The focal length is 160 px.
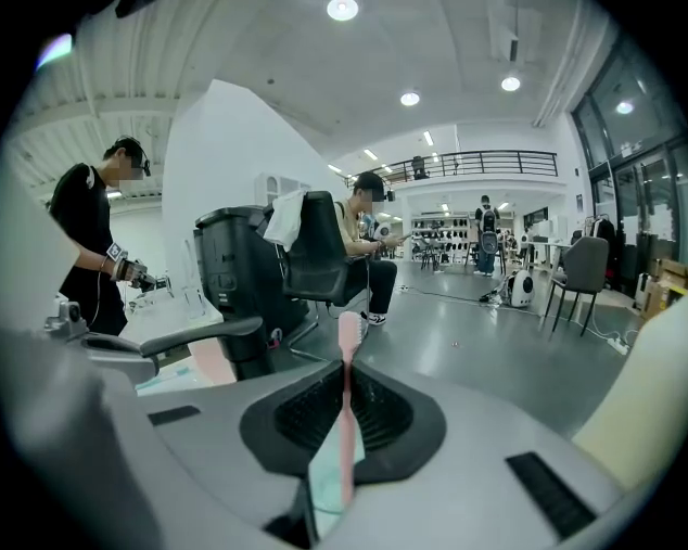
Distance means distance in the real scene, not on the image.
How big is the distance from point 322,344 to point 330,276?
0.572 m

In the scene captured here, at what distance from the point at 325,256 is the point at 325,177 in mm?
3076

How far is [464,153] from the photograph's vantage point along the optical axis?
3484mm

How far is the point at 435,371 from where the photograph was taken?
79.4 cm

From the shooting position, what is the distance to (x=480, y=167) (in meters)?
3.341

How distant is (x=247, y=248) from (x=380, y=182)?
0.942m

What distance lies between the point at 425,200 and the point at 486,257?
9.639ft

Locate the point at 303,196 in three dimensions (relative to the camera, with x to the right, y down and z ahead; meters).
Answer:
(-0.187, -0.359, 0.707)

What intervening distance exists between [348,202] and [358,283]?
0.525 m

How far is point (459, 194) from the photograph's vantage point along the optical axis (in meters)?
4.080

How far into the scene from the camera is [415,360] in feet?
3.004

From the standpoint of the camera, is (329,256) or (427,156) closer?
(329,256)

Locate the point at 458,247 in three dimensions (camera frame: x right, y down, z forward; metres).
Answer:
(3.455, -0.844, 4.346)

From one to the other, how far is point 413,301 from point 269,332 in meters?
1.610

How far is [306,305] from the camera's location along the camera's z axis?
1.589 metres

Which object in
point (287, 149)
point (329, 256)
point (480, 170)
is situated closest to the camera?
point (329, 256)

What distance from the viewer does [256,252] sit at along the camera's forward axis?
104.7 centimetres

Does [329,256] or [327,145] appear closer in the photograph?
[329,256]

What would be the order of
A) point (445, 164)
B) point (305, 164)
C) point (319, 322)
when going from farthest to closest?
point (445, 164) → point (305, 164) → point (319, 322)

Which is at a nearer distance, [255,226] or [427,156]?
[255,226]

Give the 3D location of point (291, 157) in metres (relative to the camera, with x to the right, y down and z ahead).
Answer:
(-0.936, -2.078, 2.508)

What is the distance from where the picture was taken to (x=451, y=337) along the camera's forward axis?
1081mm

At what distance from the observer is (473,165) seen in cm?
352.0
